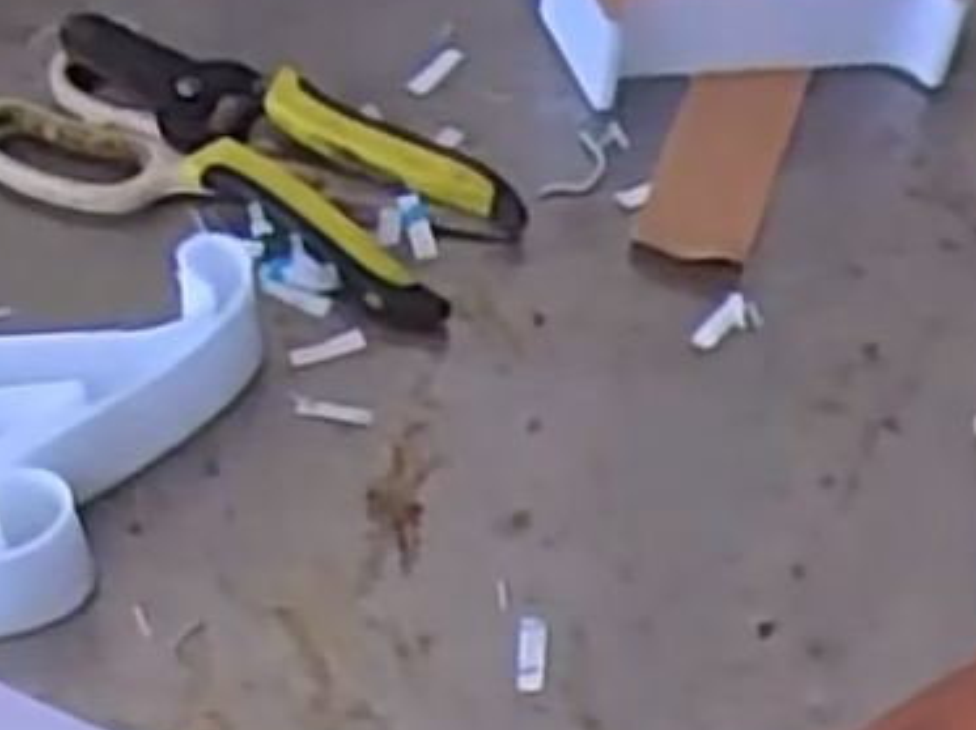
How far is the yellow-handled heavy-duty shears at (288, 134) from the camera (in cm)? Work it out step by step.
Edge pixels: (58, 39), (450, 310)
Actual span across the view ≈ 16.4 cm
Apparent span = √((450 − 58)² + (310 − 39)²) = 477 px
Focal length ≈ 1950 px
Distance from the camera = focal length × actual span / apparent span = 1950 × 16.4 / 477 = 67.0 cm
